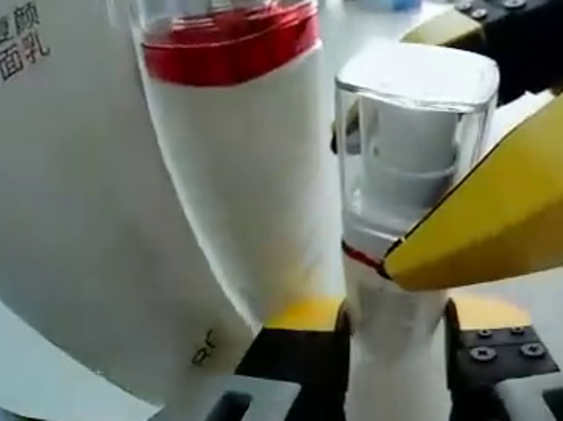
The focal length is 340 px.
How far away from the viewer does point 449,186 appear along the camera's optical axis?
5.5 cm

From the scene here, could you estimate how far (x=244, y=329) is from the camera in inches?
5.94

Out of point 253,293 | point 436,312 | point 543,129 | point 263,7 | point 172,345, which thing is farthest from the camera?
point 172,345

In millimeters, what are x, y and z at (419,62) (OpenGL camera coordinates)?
(24, 27, -53)

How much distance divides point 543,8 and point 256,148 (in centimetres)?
8.0

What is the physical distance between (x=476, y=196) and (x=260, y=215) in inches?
2.10

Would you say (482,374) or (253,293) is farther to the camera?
(253,293)

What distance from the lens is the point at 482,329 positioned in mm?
77

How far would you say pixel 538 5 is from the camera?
0.054 m

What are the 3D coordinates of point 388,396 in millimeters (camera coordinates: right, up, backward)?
(37, -78, -119)

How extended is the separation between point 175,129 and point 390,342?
0.083 metres

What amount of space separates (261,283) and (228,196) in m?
0.035

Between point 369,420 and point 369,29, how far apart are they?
547mm

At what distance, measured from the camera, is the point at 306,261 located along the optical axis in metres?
0.105

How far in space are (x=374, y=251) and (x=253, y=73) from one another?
0.146 feet

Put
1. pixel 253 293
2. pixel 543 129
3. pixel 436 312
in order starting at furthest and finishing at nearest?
pixel 253 293 > pixel 436 312 > pixel 543 129

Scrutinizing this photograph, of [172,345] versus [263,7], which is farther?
[172,345]

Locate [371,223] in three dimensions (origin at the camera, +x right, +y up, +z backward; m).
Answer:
(0.018, -0.003, -0.067)

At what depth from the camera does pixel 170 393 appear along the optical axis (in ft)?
0.439

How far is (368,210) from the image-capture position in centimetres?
6.6

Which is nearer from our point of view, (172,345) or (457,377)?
(457,377)

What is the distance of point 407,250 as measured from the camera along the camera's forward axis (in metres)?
0.054

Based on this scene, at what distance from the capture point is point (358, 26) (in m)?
0.501
